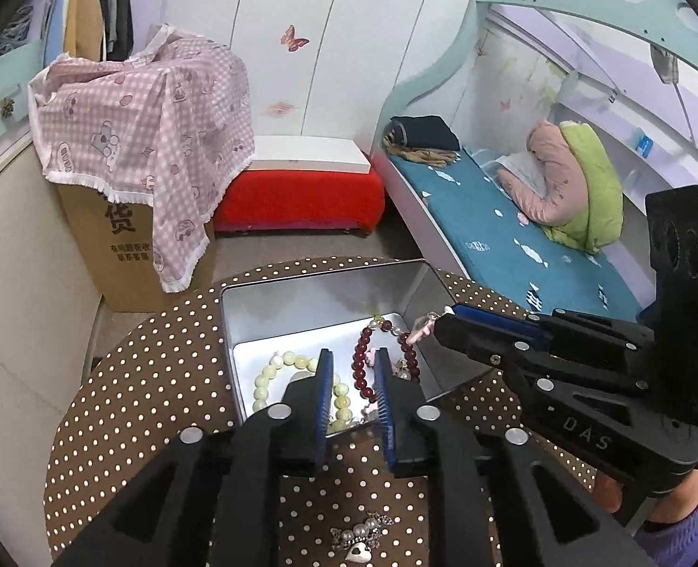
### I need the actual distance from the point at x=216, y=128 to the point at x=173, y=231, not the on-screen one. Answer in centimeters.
38.5 centimeters

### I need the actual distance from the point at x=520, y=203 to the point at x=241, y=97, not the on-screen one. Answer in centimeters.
132.6 centimeters

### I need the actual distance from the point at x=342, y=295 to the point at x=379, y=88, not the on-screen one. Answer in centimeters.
138.5 centimeters

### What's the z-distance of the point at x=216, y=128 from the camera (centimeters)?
It's roughly 73.5 centimeters from the lens.

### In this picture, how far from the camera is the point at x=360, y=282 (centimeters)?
About 19.5 centimeters from the camera.

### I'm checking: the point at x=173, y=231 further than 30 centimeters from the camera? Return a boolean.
True

